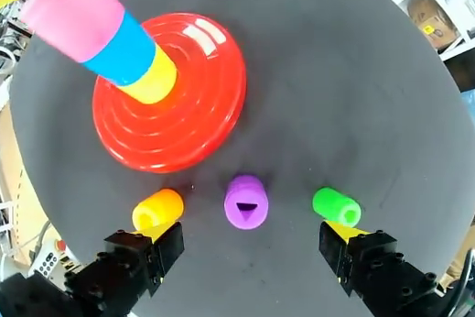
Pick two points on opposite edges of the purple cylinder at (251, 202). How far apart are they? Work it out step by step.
Physical size ≈ 3.0 cm
Opposite edges: (224, 202), (267, 202)
Apparent size = 267 - 224 = 43 px
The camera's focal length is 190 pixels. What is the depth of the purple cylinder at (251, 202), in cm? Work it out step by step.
Distance from the camera = focal length · physical size / apparent size = 190 · 3.0 / 43 = 13.3 cm
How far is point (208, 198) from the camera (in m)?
0.18
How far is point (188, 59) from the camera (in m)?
0.15
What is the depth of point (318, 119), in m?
0.19
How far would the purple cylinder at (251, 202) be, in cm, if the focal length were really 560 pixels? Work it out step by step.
Distance from the camera = focal length · physical size / apparent size = 560 · 3.0 / 43 = 39.1 cm
